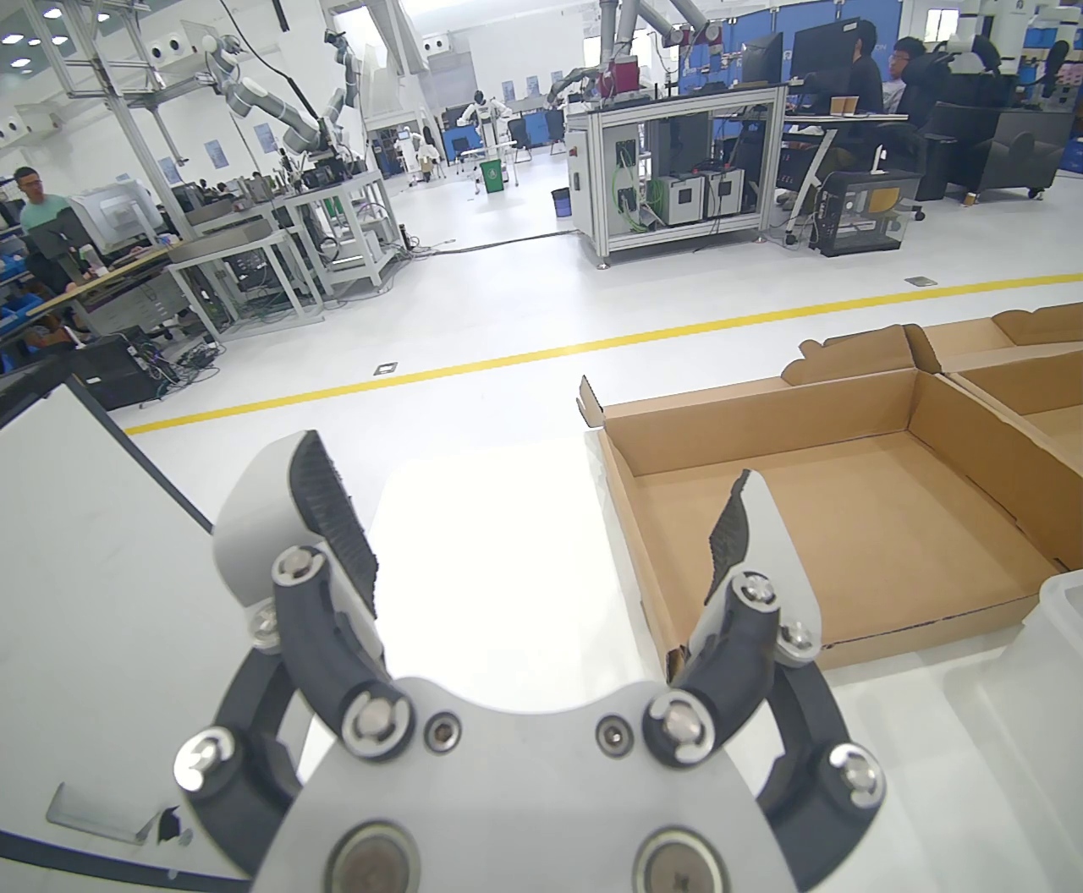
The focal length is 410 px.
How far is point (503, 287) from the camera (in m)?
2.933
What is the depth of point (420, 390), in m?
2.051
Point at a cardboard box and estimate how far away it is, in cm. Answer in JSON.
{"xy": [931, 519], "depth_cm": 31.2}
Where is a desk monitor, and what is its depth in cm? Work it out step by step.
Location: (761, 57)
Endpoints: (761, 36), (761, 81)
Span in the image = 81 − 36 = 45 px
Real span ≈ 26.9 cm
Distance = focal length × real span / span in the image = 410 × 26.9 / 45 = 245.1 cm
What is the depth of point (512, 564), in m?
0.366
